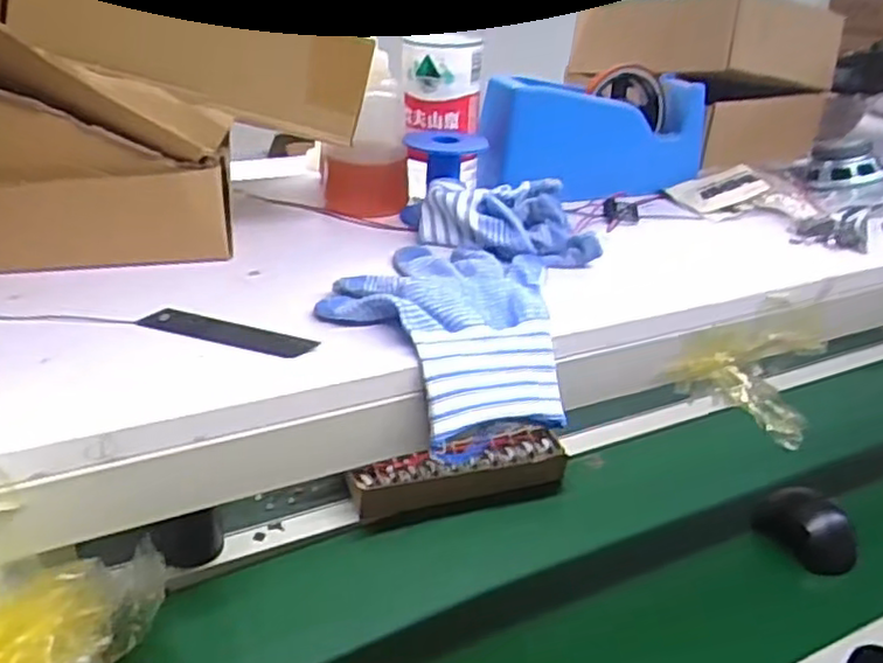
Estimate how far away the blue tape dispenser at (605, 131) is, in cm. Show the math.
Opposite edges: (478, 132), (705, 132)
True size ≈ 19.6 cm
Apparent size = 705 - 478 = 227 px
Focal length ≈ 760 px
Distance from the camera = focal length · true size / apparent size = 760 · 19.6 / 227 = 65.6 cm
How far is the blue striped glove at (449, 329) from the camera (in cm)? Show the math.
Opposite edges: (313, 313), (548, 313)
True size ≈ 13.9 cm
Apparent size = 548 - 313 = 235 px
Distance from the camera = focal length · true size / apparent size = 760 · 13.9 / 235 = 45.0 cm
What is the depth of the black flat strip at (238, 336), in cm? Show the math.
Opposite edges: (147, 315), (310, 352)
True size ≈ 9.1 cm
Apparent size = √((310 - 147)² + (352 - 315)²) = 167 px
Distance from the camera = focal length · true size / apparent size = 760 · 9.1 / 167 = 41.4 cm
